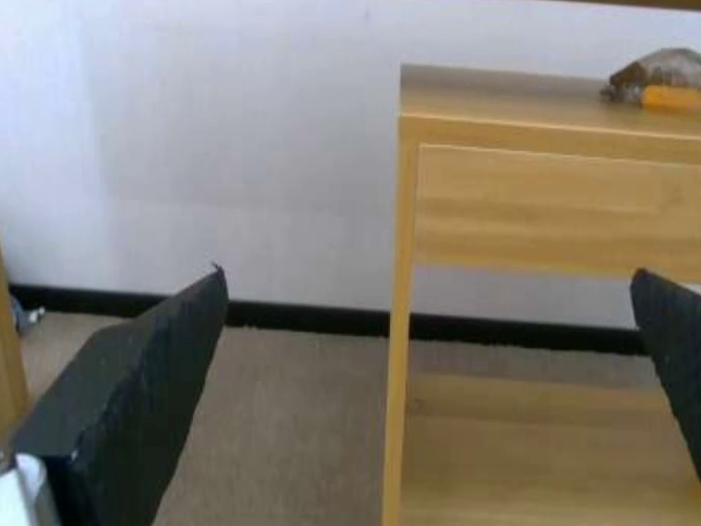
The photo places pixel (x=286, y=141) at a depth of 106 cm.
The photo places pixel (x=134, y=146) at a depth of 110 cm.
The photo places pixel (x=126, y=67) at a depth of 105 cm.
The photo places pixel (x=606, y=20) at a depth of 93 cm.
The photo places pixel (x=257, y=513) at a depth of 76 cm.
The photo places pixel (x=438, y=491) at a depth of 66 cm.
Between pixel (x=286, y=141) and pixel (x=126, y=67), the distance is 33 cm.
Measured from the camera, pixel (x=360, y=125) is 104 cm away.
